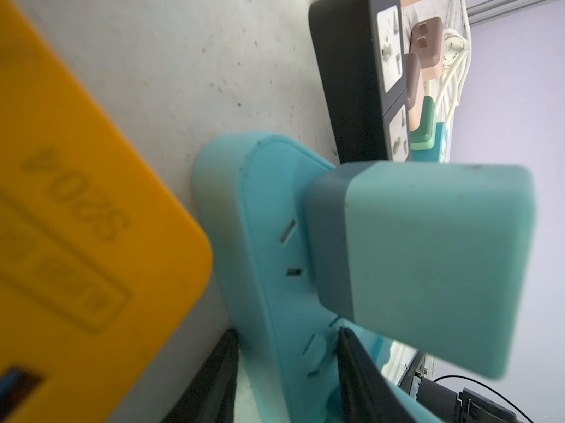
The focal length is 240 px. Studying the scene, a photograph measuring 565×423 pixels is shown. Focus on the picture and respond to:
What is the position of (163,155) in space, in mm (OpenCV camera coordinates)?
(-36, -16, 74)

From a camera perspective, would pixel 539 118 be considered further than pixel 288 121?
Yes

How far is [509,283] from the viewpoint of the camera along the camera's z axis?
4.8 centimetres

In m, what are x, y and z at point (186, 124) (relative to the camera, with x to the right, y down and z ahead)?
(-0.031, -0.027, 0.078)

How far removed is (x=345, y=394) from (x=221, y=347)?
4.6cm

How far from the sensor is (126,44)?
0.211ft

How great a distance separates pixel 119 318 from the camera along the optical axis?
42 millimetres

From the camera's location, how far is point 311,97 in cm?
12.7

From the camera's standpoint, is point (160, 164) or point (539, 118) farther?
point (539, 118)

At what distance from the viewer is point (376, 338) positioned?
0.126 m

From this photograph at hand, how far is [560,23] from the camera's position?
0.503 meters

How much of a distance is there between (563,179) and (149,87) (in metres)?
0.781

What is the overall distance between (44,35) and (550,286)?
0.816 m

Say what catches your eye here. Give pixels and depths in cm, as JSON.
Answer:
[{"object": "socket", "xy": [268, 256], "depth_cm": 6.8}]

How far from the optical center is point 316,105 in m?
0.132

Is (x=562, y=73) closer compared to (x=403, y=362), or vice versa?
(x=403, y=362)

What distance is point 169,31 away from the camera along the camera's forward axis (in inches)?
2.82

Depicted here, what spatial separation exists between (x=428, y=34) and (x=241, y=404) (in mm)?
329
